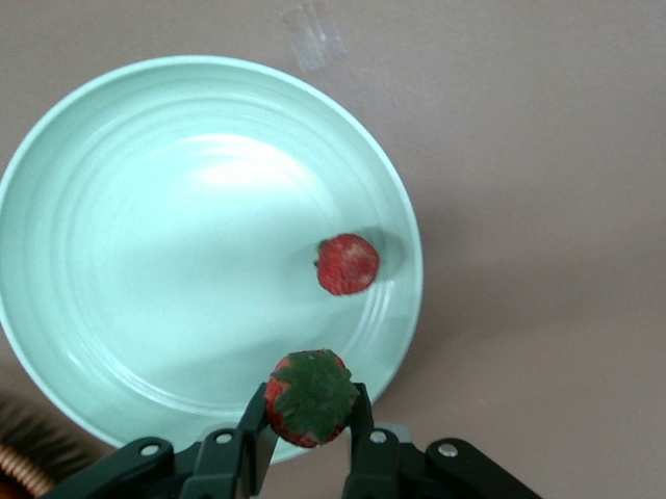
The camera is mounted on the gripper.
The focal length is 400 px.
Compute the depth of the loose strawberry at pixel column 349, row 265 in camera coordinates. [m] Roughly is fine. 0.18 metres
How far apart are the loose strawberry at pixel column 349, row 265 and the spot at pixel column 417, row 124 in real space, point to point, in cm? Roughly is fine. 8 centimetres
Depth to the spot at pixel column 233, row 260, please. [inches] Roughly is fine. 8 inches
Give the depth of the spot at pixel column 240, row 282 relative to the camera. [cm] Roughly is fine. 21 centimetres
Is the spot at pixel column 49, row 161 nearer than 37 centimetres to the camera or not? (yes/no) Yes
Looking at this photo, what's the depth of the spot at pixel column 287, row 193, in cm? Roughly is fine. 20 centimetres
